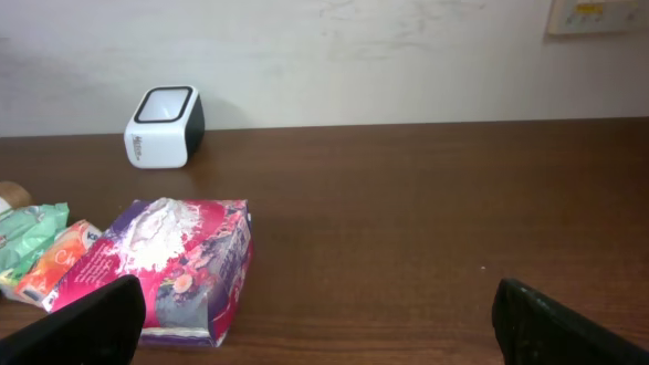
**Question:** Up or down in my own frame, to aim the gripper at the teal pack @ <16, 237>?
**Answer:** down

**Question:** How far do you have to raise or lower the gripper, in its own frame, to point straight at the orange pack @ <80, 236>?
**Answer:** down: 4.6 in

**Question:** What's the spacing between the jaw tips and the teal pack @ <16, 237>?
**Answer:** about 14.9 in

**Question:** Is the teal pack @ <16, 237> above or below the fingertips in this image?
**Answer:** above

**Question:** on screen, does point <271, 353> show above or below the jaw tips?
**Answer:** below

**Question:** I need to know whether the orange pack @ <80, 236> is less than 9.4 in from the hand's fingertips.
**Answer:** no

